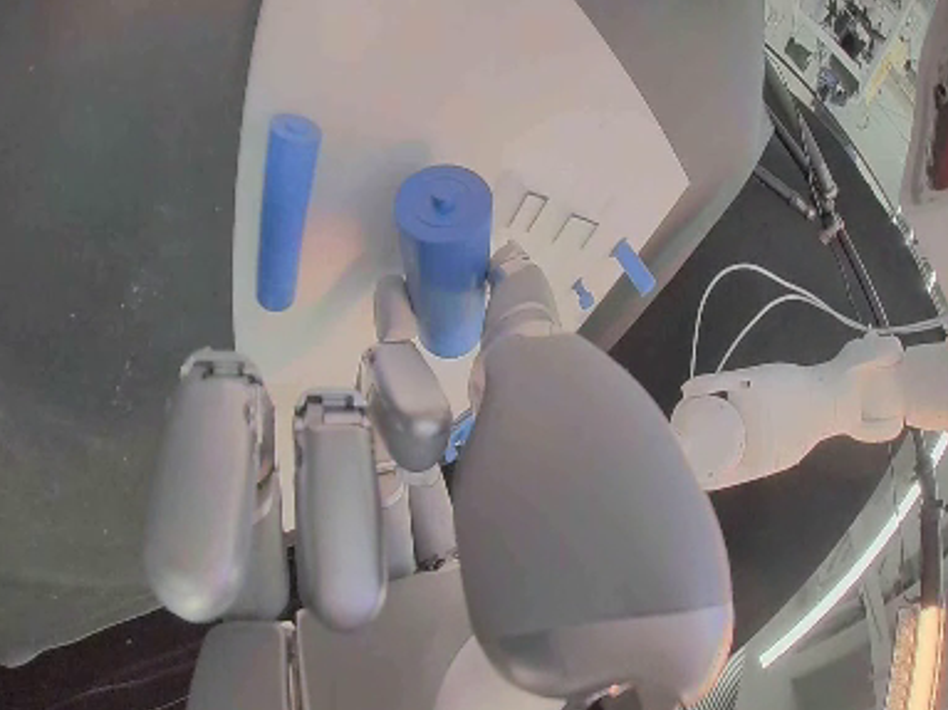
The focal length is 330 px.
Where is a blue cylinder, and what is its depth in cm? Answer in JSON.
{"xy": [293, 149], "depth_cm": 7.0}
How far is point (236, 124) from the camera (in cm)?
6.8
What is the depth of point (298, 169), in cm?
7.4
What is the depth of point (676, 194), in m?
0.298
